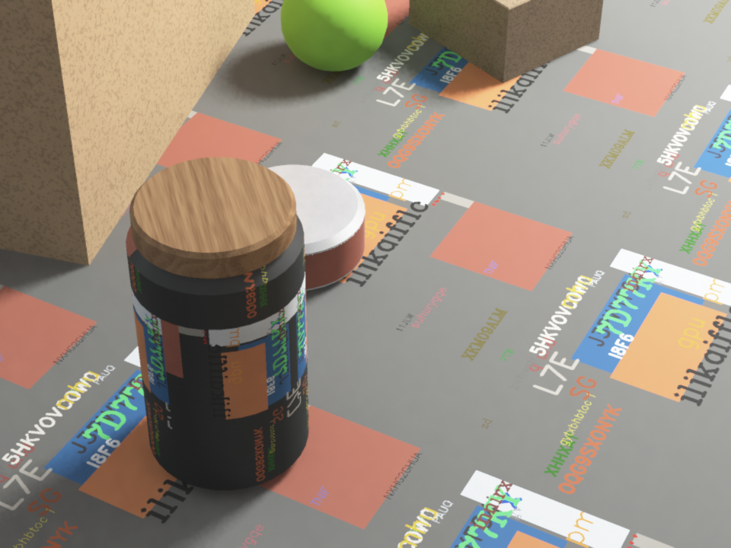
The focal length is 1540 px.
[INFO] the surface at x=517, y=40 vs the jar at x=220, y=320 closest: jar at x=220, y=320
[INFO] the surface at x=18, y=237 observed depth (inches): 35.8
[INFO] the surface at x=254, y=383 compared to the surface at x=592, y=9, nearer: surface at x=254, y=383
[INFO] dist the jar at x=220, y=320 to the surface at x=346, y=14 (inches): 15.2
